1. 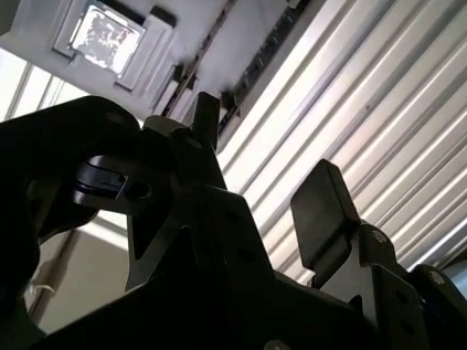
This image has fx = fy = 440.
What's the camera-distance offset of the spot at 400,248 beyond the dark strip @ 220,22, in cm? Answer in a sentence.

The depth offset of the spot at 400,248 relative to the dark strip @ 220,22 is 11.2 centimetres.

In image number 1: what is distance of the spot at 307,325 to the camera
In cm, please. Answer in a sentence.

The spot at 307,325 has a depth from the camera of 8.0 centimetres.

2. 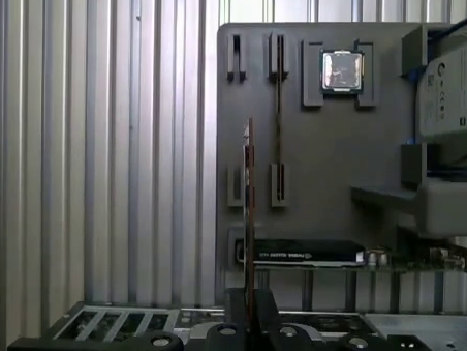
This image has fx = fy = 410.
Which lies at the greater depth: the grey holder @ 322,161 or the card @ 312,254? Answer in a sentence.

As for the grey holder @ 322,161 and the card @ 312,254, the farther away is the grey holder.

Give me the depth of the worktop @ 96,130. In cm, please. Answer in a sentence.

The z-distance from the camera to the worktop @ 96,130 is 35.7 centimetres.

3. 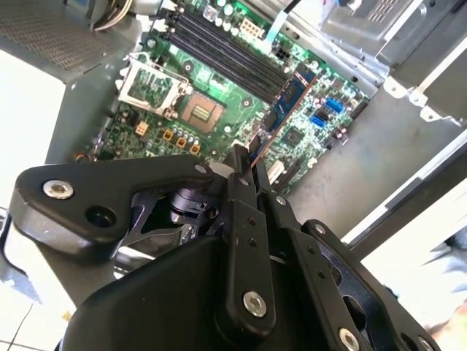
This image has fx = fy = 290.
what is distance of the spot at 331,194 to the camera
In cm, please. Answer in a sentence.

From the lens, the spot at 331,194 is about 32.3 centimetres away.

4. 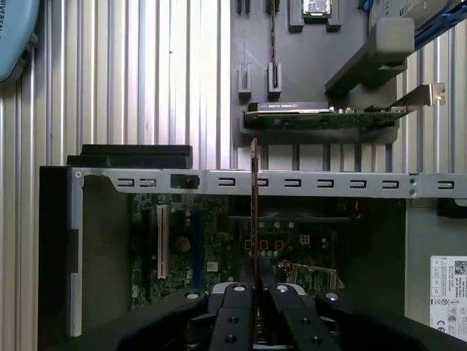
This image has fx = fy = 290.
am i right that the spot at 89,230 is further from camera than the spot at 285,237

no

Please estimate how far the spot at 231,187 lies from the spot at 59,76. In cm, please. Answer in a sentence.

The segment joining the spot at 231,187 and the spot at 59,76 has a length of 31.0 centimetres.

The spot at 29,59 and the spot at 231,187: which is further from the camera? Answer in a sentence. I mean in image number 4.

When the spot at 29,59 and the spot at 231,187 are compared by camera distance, the farther is the spot at 29,59.

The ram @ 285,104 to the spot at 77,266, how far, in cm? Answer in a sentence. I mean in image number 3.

As the crow flies, the ram @ 285,104 to the spot at 77,266 is 11.3 centimetres.

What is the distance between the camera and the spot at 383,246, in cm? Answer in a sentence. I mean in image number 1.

The spot at 383,246 lies at roughly 12.0 centimetres from the camera.

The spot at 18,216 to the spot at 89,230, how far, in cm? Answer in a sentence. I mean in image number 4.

A straight line from the spot at 18,216 to the spot at 89,230 would be 17.2 centimetres long.

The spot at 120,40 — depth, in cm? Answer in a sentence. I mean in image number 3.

Looking through the camera, the spot at 120,40 is about 29.5 centimetres away.

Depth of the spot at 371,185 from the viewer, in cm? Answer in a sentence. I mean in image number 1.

The camera sees the spot at 371,185 at a depth of 34.8 centimetres.

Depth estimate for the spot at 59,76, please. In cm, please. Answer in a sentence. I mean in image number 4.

The camera sees the spot at 59,76 at a depth of 36.4 centimetres.

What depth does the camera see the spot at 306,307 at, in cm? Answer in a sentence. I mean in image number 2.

The distance between the lens and the spot at 306,307 is 36.8 centimetres.

